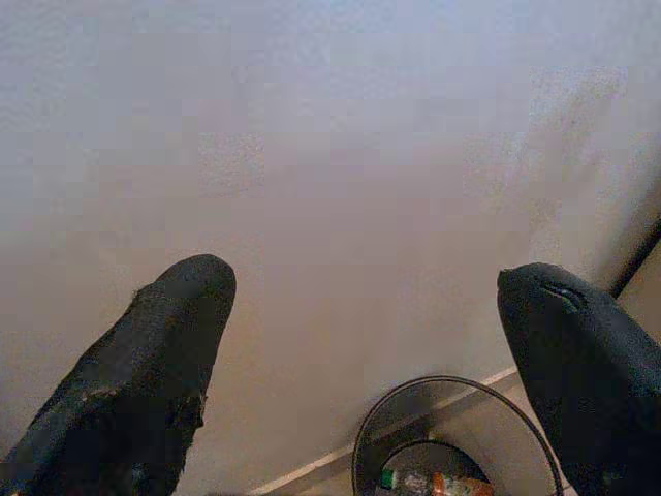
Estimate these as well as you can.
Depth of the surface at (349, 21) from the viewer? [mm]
222
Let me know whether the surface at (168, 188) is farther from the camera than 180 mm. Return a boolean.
true
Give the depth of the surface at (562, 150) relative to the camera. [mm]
385
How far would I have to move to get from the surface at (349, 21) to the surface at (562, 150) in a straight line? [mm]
261
